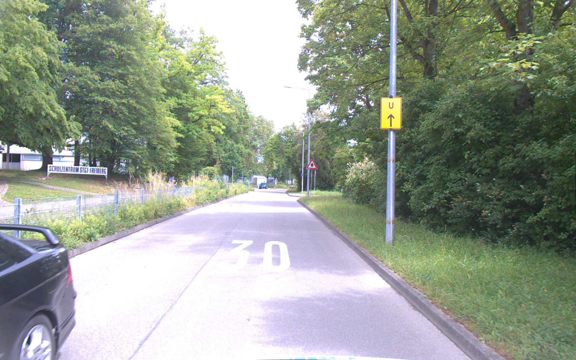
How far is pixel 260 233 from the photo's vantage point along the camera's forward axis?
13.5m

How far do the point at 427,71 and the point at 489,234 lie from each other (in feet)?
24.5

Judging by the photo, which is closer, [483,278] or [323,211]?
[483,278]

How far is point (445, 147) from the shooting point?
10553 mm

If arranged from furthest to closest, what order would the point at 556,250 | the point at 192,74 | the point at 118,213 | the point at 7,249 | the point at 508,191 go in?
the point at 192,74 → the point at 118,213 → the point at 508,191 → the point at 556,250 → the point at 7,249

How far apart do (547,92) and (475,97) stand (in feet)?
9.05

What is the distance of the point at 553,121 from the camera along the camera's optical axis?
862 centimetres

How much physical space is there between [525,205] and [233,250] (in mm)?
5841

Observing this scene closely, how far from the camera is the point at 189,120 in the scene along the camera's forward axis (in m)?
54.1

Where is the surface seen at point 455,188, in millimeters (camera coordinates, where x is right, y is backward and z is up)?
(3316, -9862, -214)

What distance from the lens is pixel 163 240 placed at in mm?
11661

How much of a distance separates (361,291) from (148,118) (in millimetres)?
32405

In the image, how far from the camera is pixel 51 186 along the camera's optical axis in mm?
29765

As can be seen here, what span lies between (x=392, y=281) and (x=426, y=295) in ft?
4.31

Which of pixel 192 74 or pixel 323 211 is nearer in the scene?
pixel 323 211

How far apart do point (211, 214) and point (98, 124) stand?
55.7 ft

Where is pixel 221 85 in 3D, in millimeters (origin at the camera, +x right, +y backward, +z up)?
(-8768, -59569, 10786)

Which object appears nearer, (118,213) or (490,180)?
(490,180)

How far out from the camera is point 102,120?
113 feet

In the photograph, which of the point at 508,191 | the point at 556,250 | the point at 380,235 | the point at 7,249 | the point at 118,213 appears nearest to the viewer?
the point at 7,249

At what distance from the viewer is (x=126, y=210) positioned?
1323 cm

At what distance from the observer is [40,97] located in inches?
1042

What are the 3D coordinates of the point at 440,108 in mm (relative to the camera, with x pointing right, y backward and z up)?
(3073, -10056, 1359)
